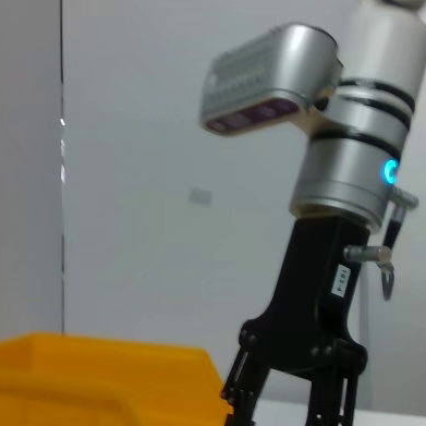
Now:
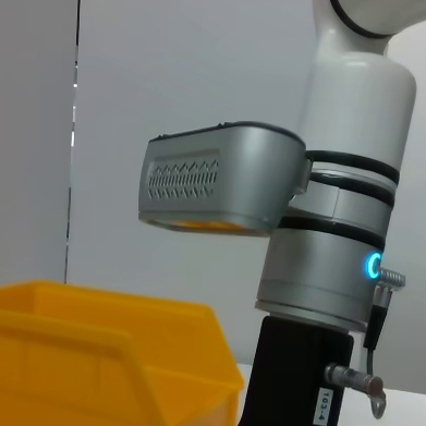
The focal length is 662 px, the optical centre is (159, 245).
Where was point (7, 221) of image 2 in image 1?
[1, 273]
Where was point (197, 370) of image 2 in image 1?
[196, 413]
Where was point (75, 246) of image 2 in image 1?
[70, 291]
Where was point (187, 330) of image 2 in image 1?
[184, 374]
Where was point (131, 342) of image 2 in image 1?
[127, 395]
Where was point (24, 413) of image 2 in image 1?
out of view
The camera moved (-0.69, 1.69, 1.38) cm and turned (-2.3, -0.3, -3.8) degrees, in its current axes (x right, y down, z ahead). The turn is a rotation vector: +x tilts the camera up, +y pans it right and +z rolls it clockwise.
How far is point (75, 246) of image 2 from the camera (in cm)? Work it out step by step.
Match in image 1: (70, 291)
Lens distortion: small
Corrected for the turn = (70, 291) rotated by (2.3, 0.3, 3.8) degrees = (72, 258)
Shift in y = 258 - 246 = 12 px
Pixels from centre = 258 - 245 = 13 px
Depth = (focal length × move down - pixels from centre × move ahead) / shift = (662 × 1.69 - 13 × 1.38) / 12 = (1118.78 - 17.94) / 12 = 1100.84 / 12 = 91.7 cm
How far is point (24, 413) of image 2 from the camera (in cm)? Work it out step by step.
Match in image 1: out of view, so can't triangulate
Depth by eye ≈ 48.7 cm
